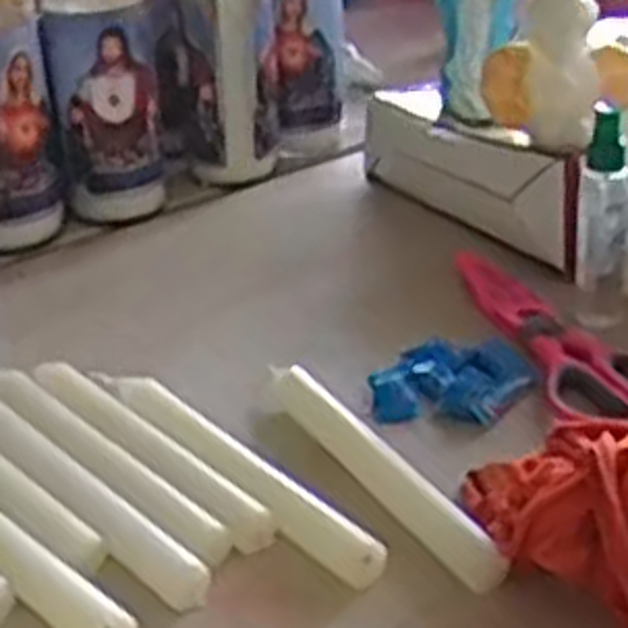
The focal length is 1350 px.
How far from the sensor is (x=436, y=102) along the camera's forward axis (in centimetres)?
99.6

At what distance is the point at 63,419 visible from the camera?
0.71 meters

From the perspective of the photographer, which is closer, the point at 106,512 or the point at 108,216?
the point at 106,512

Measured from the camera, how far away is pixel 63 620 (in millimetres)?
585

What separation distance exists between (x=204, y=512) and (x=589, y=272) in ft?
1.00

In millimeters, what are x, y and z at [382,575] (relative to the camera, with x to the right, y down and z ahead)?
(31, 116, 609)

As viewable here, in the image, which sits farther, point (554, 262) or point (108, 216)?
point (108, 216)

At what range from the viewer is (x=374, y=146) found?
1028mm

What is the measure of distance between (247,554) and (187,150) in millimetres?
479

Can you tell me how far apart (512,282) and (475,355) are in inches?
3.37

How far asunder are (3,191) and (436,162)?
11.77 inches

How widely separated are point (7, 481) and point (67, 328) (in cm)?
16.9

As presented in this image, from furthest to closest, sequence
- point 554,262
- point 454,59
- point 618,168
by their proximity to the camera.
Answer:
point 454,59 → point 554,262 → point 618,168

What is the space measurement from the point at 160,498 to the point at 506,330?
261mm

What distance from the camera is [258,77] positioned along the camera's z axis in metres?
1.04

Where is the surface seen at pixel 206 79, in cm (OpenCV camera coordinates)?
(-8.0, -17.5, 101.3)

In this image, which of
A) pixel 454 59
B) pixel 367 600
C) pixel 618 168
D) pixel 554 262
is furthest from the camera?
pixel 454 59

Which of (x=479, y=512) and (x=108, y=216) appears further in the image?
(x=108, y=216)

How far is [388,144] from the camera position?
999 mm

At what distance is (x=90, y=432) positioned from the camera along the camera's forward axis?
701mm

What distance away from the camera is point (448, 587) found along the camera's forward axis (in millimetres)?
603

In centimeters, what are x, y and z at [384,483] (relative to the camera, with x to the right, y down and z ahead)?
(3.5, 8.3, 66.5)

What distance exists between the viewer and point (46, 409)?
73.0 cm
